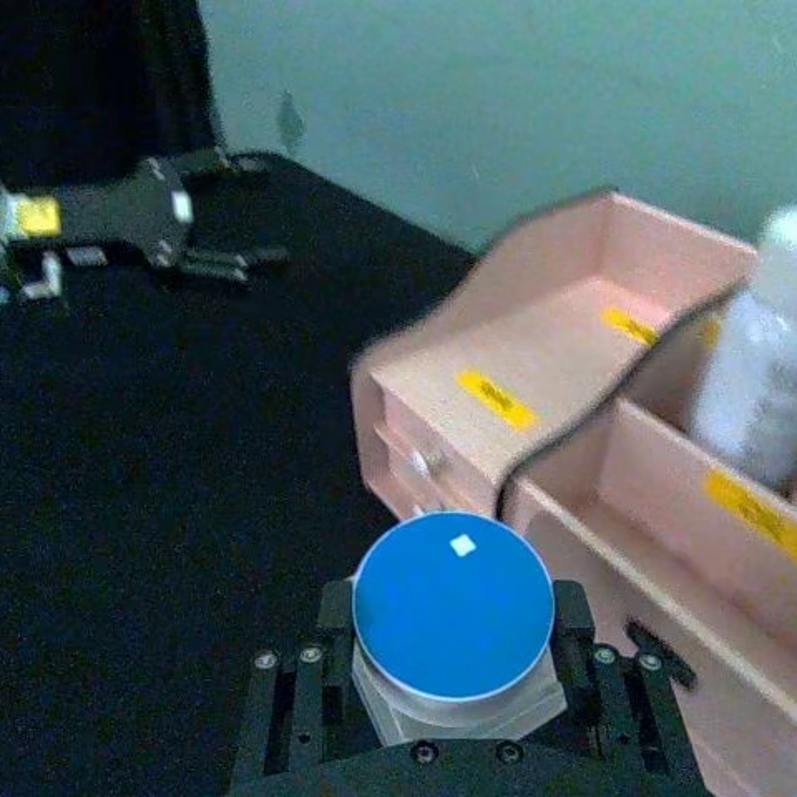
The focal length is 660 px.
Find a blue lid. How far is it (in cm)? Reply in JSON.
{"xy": [454, 606], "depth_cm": 14.9}
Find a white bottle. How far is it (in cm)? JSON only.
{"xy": [786, 339], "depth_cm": 22.6}
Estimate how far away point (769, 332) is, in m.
0.229
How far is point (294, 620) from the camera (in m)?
0.323
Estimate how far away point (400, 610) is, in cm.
14.9
